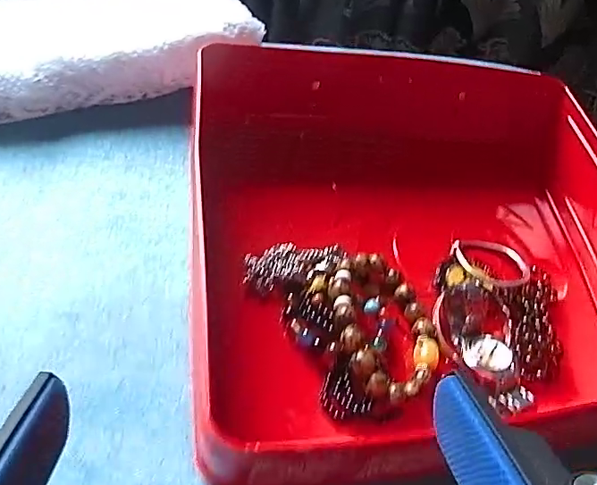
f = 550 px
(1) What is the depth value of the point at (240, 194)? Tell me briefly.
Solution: The estimated depth of the point at (240, 194) from the camera is 0.312 metres.
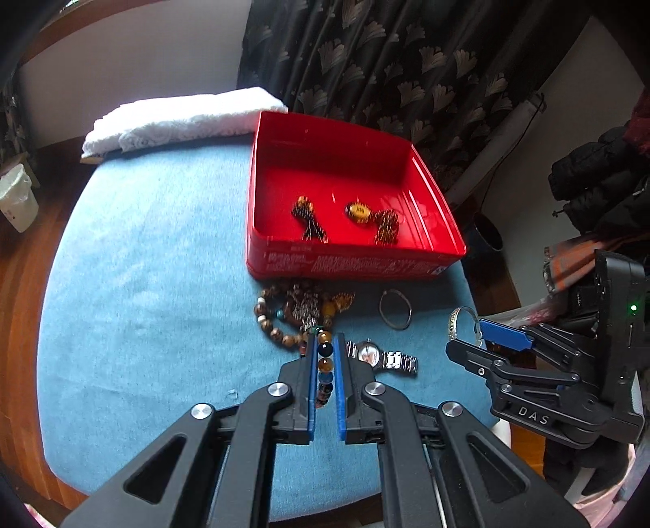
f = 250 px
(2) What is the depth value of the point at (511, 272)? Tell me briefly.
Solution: The estimated depth of the point at (511, 272) from the camera is 1.014 metres.
